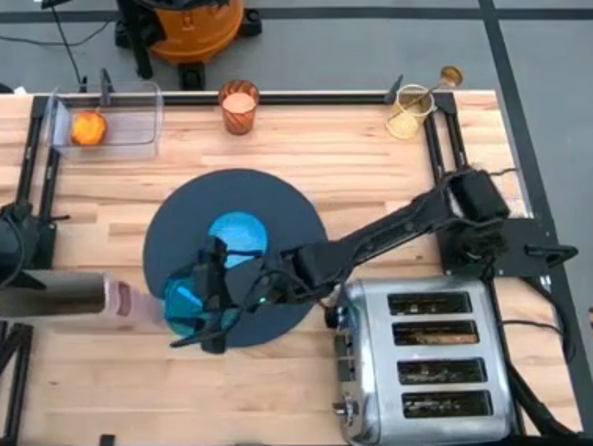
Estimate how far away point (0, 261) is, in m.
0.618
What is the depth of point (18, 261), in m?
0.617
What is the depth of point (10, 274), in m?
0.654
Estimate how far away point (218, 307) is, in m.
0.702
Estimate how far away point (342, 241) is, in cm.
71.5
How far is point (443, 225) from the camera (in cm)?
65.4
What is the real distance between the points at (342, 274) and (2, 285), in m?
0.457
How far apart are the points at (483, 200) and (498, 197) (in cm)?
2.1
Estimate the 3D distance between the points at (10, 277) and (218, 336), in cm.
30.2
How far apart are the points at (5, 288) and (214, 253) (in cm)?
30.1
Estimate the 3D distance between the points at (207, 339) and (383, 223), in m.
0.303
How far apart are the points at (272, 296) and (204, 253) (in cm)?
16.8
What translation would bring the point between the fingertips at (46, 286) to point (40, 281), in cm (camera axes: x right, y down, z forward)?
-0.2, -1.0, -1.7
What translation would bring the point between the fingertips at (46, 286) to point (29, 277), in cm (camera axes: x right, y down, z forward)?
-1.0, -2.1, -3.5
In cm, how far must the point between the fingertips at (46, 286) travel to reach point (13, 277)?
7.4
